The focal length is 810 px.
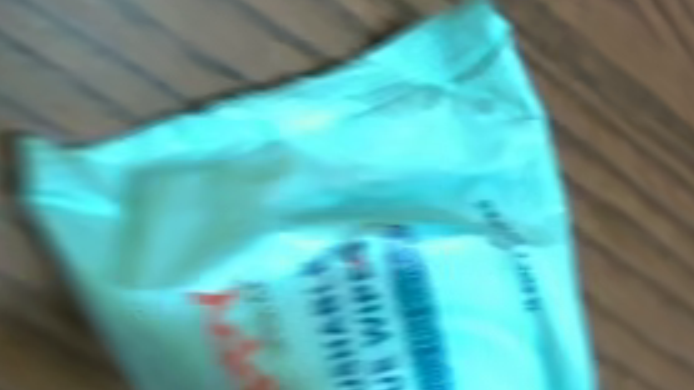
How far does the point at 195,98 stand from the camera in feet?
0.43

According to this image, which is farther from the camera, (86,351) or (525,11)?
(525,11)

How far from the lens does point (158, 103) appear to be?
0.13 meters

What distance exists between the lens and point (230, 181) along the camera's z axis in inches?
5.07

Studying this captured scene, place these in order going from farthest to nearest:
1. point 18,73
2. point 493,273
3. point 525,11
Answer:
point 525,11 > point 493,273 > point 18,73

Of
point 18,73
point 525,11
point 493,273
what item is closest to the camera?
point 18,73

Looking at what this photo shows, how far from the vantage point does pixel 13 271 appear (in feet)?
0.39

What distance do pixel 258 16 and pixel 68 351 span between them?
0.206 ft

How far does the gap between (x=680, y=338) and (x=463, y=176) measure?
0.10 meters

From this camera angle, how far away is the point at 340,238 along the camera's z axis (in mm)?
127

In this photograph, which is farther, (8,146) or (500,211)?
(500,211)

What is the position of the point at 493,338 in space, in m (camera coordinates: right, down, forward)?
(0.025, 0.025, 0.141)

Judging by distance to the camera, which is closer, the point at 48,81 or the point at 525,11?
the point at 48,81

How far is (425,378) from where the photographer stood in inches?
5.29

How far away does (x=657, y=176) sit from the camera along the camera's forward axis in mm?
192

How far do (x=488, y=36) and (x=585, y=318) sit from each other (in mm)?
77

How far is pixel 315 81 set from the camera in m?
0.14

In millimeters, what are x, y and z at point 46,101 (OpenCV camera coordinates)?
(-45, -14, 118)

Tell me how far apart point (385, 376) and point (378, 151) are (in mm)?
37

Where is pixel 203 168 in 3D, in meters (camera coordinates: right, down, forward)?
(-0.023, -0.004, 0.129)

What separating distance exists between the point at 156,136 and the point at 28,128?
20 mm

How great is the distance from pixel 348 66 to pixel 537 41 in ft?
0.15

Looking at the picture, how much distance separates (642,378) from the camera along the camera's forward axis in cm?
20.4
